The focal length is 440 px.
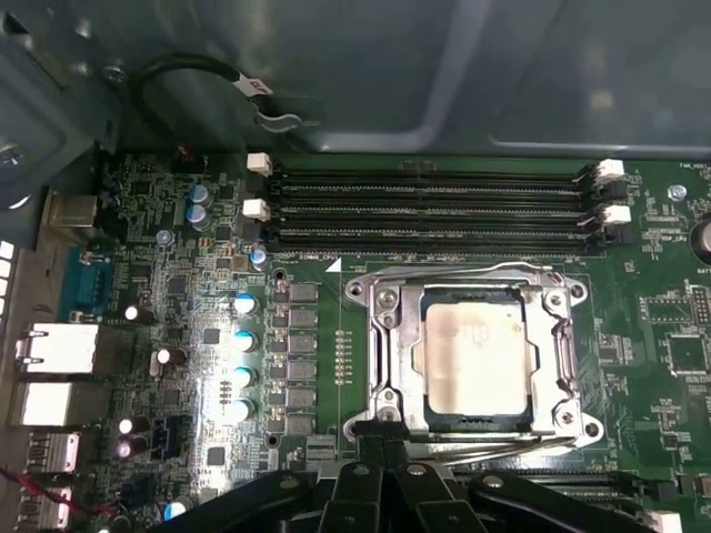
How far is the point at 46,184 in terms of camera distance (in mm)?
162

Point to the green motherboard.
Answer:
(167, 333)

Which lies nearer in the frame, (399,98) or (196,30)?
(196,30)

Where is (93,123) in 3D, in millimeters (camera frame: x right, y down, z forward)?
(-89, -50, 147)

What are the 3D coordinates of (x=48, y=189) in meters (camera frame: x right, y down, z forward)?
(-0.115, -0.031, 0.163)

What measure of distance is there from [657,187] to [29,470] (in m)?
0.28

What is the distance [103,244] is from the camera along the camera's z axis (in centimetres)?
18.7

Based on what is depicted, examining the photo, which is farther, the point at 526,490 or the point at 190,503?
the point at 190,503

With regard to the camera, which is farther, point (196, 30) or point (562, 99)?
point (562, 99)

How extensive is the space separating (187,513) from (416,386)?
0.10 metres

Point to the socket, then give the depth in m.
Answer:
(443, 273), 0.185 m

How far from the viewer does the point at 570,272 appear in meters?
0.19

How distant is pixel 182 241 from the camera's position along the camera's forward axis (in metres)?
0.19

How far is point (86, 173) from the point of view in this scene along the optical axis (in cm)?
18.8

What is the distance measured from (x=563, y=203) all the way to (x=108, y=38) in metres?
0.18

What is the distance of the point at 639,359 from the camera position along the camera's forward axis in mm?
184

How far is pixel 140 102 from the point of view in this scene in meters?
0.16

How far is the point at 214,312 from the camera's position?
0.18 metres

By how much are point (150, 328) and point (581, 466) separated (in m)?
0.18
